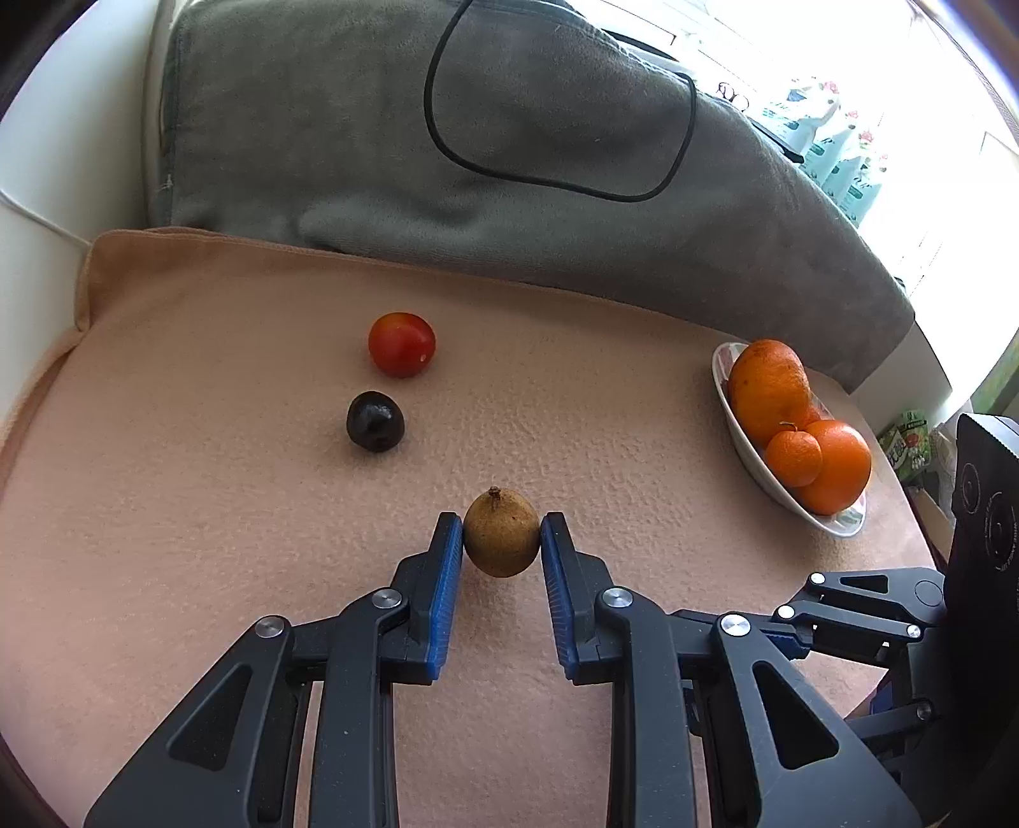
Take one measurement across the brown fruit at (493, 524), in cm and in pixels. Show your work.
True size ≈ 2.8 cm
Edges: (475, 499), (527, 568)
Apparent size = √((527 - 475)² + (568 - 499)²) = 86 px
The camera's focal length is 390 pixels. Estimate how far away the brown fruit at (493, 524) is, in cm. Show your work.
Depth = focal length × true size / apparent size = 390 × 2.8 / 86 = 12.7 cm
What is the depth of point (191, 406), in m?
0.135
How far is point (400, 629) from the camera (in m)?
0.074
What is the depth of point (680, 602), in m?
0.149
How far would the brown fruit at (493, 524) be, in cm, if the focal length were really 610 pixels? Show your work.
Depth = focal length × true size / apparent size = 610 × 2.8 / 86 = 19.9 cm
